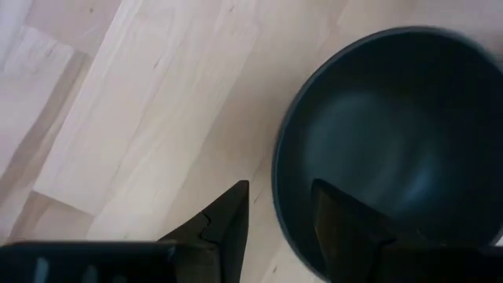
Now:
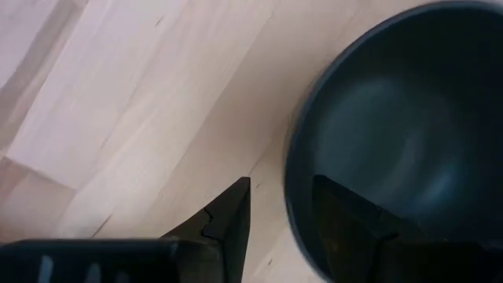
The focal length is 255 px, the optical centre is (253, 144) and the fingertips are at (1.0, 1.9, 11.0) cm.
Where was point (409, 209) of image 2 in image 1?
[395, 209]
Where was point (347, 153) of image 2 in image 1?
[333, 160]
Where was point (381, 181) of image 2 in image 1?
[368, 183]
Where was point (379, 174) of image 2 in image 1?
[365, 177]
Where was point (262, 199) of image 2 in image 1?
[259, 217]
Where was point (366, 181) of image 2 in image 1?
[353, 184]
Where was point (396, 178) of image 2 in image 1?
[381, 178]
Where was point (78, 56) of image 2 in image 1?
[89, 101]
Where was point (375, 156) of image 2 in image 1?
[359, 160]
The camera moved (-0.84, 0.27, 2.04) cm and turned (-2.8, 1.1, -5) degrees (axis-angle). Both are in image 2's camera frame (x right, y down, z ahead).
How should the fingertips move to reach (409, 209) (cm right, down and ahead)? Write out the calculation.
Same point in image 1: (395, 209)
Lens distortion: small
Corrected for the turn = (395, 209) rotated by (2.8, -1.1, 5) degrees = (381, 207)
Disparity in x = 381 - 409 = -28 px
Pixels from centre = 381 - 253 = 128 px
Depth = (focal length × move right - pixels from centre × move ahead) / disparity = (255 × (-0.84) - 128 × 2.04) / (-28) = (-214.2 - 261.12) / (-28) = -475.32 / (-28) = 17.0 cm
Right of the camera = (x - centre x) × depth / focal length = (409 - 253) × 17.0 / 255 = 10.4 cm
Down from the camera = (y - centre y) × depth / focal length = (209 - 144) × 17.0 / 255 = 4.3 cm
Offset = (right, down, depth) - fingertips = (10.4, 4.3, 17.0) - (1.0, 1.9, 11.0) = (9.4, 2.4, 6.0) cm
Between the fingers? no
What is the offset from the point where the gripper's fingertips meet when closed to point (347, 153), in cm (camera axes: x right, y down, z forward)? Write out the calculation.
Same point in image 1: (333, 160)
Lens distortion: small
Corrected for the turn = (333, 160) rotated by (2.8, -1.1, 5) degrees = (326, 154)
Disparity in x = 326 - 347 = -21 px
Pixels from centre = 326 - 253 = 73 px
Depth = (focal length × move right - pixels from centre × move ahead) / disparity = (255 × (-0.84) - 73 × 2.04) / (-21) = (-214.2 - 148.92) / (-21) = -363.12 / (-21) = 17.3 cm
Right of the camera = (x - centre x) × depth / focal length = (347 - 253) × 17.3 / 255 = 6.4 cm
Down from the camera = (y - centre y) × depth / focal length = (153 - 144) × 17.3 / 255 = 0.6 cm
Offset = (right, down, depth) - fingertips = (6.4, 0.6, 17.3) - (1.0, 1.9, 11.0) = (5.4, -1.3, 6.3) cm
Between the fingers? no
